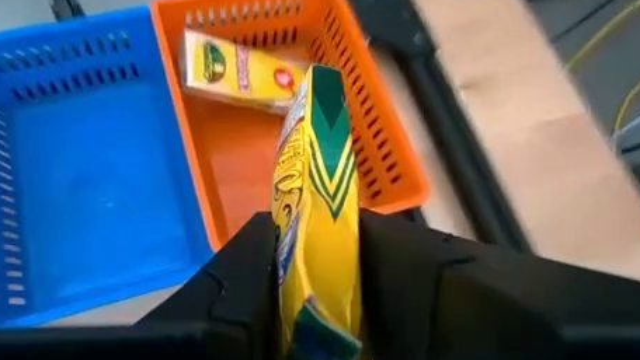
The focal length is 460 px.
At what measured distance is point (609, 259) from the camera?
0.301m

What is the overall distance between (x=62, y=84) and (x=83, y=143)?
0.039m

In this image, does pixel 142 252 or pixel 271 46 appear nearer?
pixel 142 252

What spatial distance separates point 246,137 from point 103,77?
9.7 cm

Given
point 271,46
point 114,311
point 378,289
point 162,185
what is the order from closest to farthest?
point 378,289 → point 114,311 → point 162,185 → point 271,46

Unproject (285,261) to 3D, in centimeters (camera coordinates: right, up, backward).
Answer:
(-0.7, -1.5, -8.4)

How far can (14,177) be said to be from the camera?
0.243m

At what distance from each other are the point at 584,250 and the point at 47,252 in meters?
0.315

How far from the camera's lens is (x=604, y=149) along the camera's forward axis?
332mm

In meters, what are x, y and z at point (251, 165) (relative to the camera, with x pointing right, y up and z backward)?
(-0.042, 0.009, -0.274)

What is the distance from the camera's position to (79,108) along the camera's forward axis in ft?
0.876

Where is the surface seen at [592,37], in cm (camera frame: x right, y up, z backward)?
(83.7, 44.5, -147.4)

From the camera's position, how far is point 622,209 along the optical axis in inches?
12.51

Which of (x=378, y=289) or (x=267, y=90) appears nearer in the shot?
(x=378, y=289)

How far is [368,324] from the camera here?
93 millimetres

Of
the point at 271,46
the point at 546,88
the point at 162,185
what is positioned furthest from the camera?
the point at 546,88

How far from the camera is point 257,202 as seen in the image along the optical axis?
10.49 inches

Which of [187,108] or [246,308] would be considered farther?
[187,108]

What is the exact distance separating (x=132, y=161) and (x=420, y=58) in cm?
19.5

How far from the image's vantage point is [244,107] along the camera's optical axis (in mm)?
285

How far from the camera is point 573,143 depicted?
328 mm

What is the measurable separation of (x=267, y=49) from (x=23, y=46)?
145 mm
